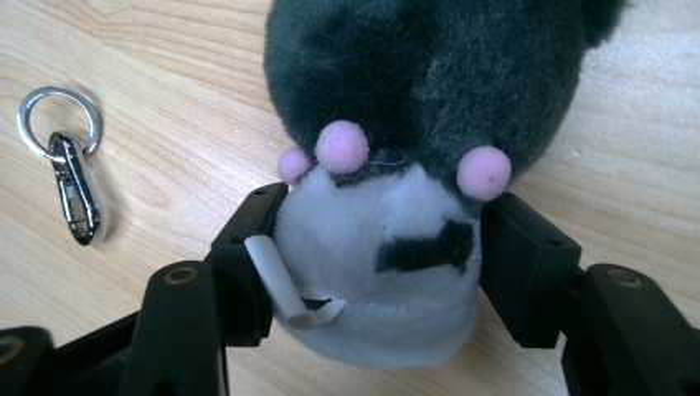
I'd like the distance from the camera to the plush toy at x=413, y=124. [centimeters]
Don't guess: give "None" if it isn't shown.
7.1 cm
Guess how far the clip is from the lens. [centimeters]
Don't guess: give "None" if it isn't shown.
14.4 cm
